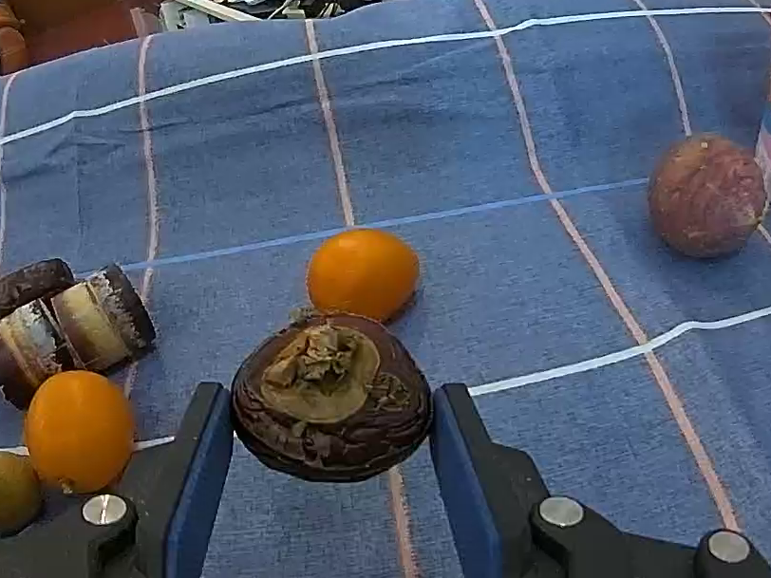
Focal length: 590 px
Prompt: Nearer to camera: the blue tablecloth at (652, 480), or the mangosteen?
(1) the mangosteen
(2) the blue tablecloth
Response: 1

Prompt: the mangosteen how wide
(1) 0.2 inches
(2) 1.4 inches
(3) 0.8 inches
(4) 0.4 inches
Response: 2

